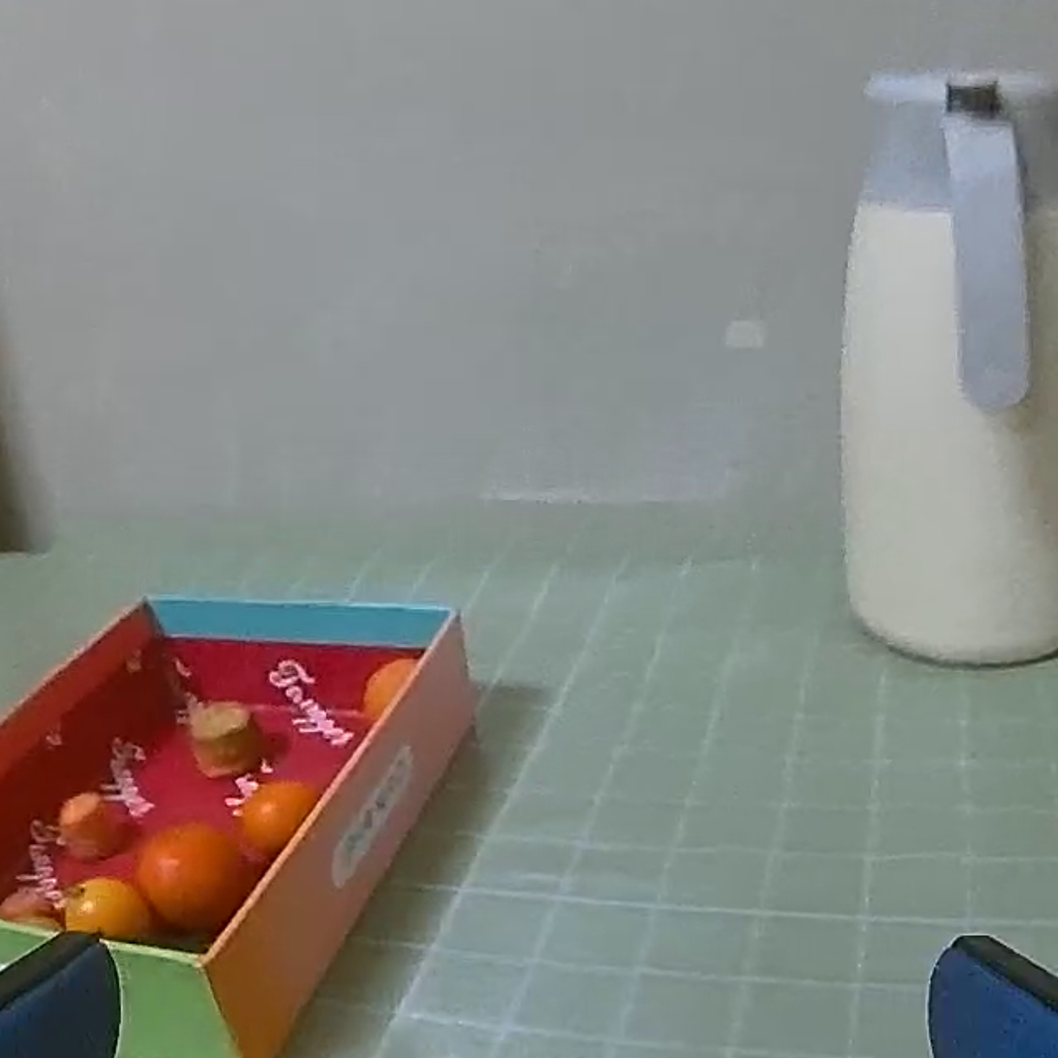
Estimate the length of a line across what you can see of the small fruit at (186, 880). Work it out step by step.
True size ~ 3.9 cm
Edges: (152, 904), (239, 846)
Size in pixels = sqrt((239 - 152)**2 + (904 - 846)**2) = 105 px
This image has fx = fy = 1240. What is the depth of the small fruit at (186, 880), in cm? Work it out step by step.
Depth = focal length * true size / size in pixels = 1240 * 3.9 / 105 = 46.1 cm
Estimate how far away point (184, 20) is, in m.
0.675
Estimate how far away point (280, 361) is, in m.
0.760
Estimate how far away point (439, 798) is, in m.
0.514
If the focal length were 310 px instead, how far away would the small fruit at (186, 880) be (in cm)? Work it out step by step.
Depth = focal length * true size / size in pixels = 310 * 3.9 / 105 = 11.5 cm
